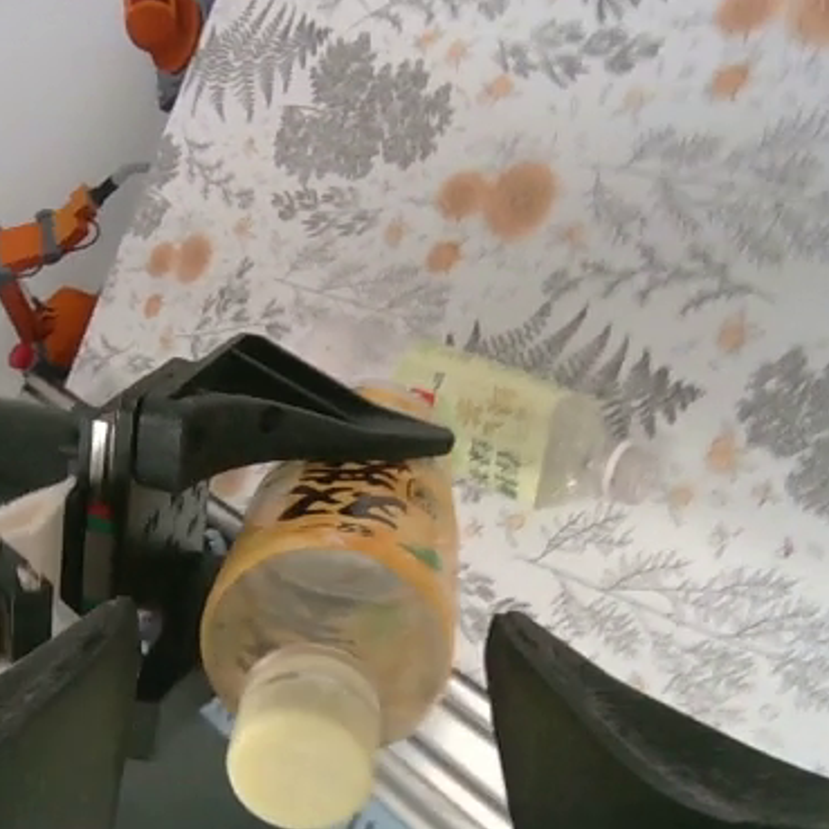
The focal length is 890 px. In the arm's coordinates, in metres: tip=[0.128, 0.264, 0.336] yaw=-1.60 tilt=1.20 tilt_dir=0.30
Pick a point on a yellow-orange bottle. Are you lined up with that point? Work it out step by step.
Yellow-orange bottle: pixel (329, 549)
Spot straight below the gripper: (777, 672)
Offset right in the image ≈ -0.028 m
Offset up in the image ≈ 0.020 m
Image right, in the arm's axes = (cos(yaw), sin(yaw)) = (cos(-1.60), sin(-1.60)) = (-0.029, -1.000)
Image up, in the arm's axes = (-sin(yaw), cos(yaw)) = (1.000, -0.029)
Move = offset right · image right + offset up · image up = -0.028 · (-0.029, -1.000) + 0.020 · (1.000, -0.029) = (0.021, 0.027) m
New position = tip + move = (0.128, 0.264) + (0.021, 0.027) = (0.149, 0.291) m
Distance to move = √(0.021² + 0.027²) = 0.034 m
Lined up (within 0.02 m)? 0.034 ≥ 0.02, so no
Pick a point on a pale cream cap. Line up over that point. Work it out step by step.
Pale cream cap: pixel (299, 762)
Spot straight below the gripper: (777, 672)
Offset right in the image ≈ -0.018 m
Offset up in the image ≈ -0.025 m
Image right, in the arm's axes = (cos(yaw), sin(yaw)) = (cos(-1.60), sin(-1.60)) = (-0.029, -1.000)
Image up, in the arm's axes = (-sin(yaw), cos(yaw)) = (1.000, -0.029)
Move = offset right · image right + offset up · image up = -0.018 · (-0.029, -1.000) + (-0.025) · (1.000, -0.029) = (-0.024, 0.019) m
New position = tip + move = (0.128, 0.264) + (-0.024, 0.019) = (0.104, 0.283) m
Distance to move = √((-0.024)² + 0.019²) = 0.031 m
Lined up before moving (within 0.02 m)? 0.031 ≥ 0.02, so no
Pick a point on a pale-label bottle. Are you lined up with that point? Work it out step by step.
Pale-label bottle: pixel (508, 425)
Spot straight below the gripper: (777, 672)
Offset right in the image ≈ -0.099 m
Offset up in the image ≈ 0.119 m
Image right, in the arm's axes = (cos(yaw), sin(yaw)) = (cos(-1.60), sin(-1.60)) = (-0.029, -1.000)
Image up, in the arm's axes = (-sin(yaw), cos(yaw)) = (1.000, -0.029)
Move = offset right · image right + offset up · image up = -0.099 · (-0.029, -1.000) + 0.119 · (1.000, -0.029) = (0.122, 0.096) m
New position = tip + move = (0.128, 0.264) + (0.122, 0.096) = (0.250, 0.360) m
Distance to move = √(0.122² + 0.096²) = 0.155 m
Lined up (within 0.02 m)? 0.155 ≥ 0.02, so no
